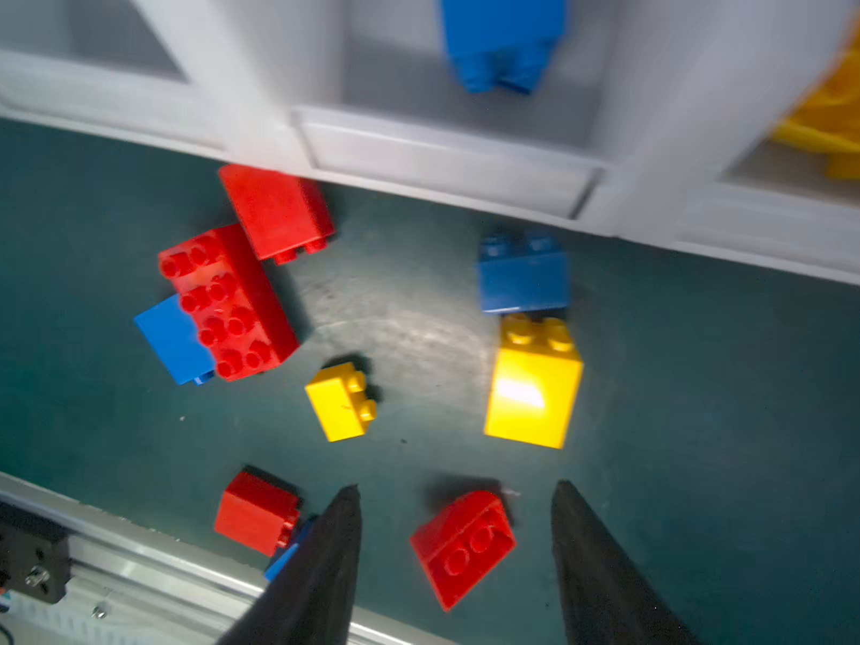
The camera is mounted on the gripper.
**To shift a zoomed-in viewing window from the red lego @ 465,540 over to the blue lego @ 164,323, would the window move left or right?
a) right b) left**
b)

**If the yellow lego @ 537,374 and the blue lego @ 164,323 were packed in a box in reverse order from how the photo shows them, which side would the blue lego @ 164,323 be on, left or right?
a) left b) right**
b)

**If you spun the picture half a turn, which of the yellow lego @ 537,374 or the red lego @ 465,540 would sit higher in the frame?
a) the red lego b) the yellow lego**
a)

